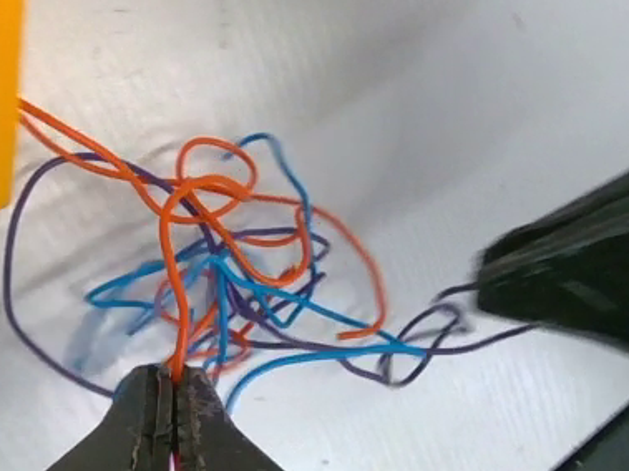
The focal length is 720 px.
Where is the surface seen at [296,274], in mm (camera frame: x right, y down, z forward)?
(-7, 12, 221)

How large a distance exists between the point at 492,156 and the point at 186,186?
12.6 cm

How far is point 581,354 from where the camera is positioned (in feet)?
1.026

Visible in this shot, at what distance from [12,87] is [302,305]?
13.0cm

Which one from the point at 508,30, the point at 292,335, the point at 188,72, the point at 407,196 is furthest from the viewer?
the point at 508,30

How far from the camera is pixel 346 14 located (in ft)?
0.770

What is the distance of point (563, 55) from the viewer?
11.52 inches

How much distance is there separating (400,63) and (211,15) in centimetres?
7.0

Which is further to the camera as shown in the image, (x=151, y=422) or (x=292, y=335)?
(x=292, y=335)

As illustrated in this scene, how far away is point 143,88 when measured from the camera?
19.7 cm

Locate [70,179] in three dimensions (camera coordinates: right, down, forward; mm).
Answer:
(-66, -15, 186)

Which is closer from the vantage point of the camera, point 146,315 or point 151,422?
point 151,422

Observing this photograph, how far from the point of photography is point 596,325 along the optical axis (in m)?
0.182

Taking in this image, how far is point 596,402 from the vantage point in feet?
1.053

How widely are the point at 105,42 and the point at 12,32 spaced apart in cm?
8.0

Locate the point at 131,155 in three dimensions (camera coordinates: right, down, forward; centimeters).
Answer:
(-5.2, -2.3, 19.6)

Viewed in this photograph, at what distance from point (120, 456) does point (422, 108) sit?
0.626 ft

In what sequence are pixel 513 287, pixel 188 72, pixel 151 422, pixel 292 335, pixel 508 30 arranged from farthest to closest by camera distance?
pixel 508 30, pixel 292 335, pixel 188 72, pixel 513 287, pixel 151 422

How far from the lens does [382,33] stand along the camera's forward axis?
0.798 feet

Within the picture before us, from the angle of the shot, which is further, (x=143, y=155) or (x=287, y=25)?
(x=287, y=25)

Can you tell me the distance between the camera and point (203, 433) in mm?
99

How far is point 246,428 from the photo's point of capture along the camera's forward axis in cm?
22.2
